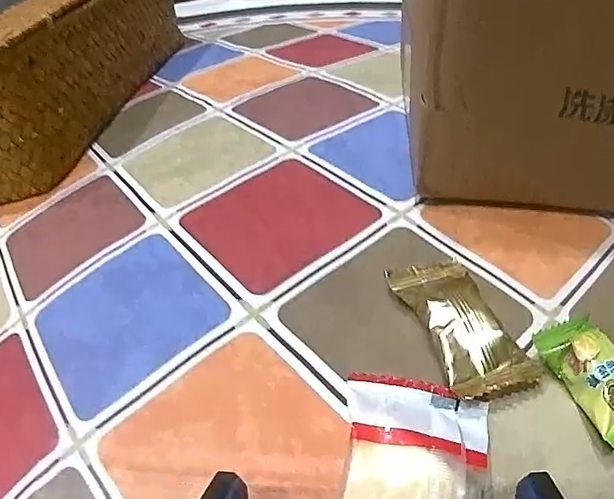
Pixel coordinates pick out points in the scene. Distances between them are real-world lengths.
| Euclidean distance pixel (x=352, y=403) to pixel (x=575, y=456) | 0.068 m |
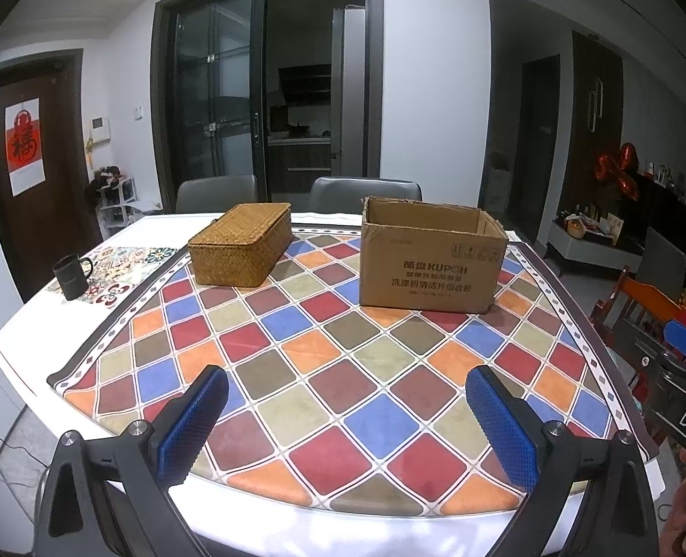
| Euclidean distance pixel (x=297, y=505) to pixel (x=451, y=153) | 1.631 m |
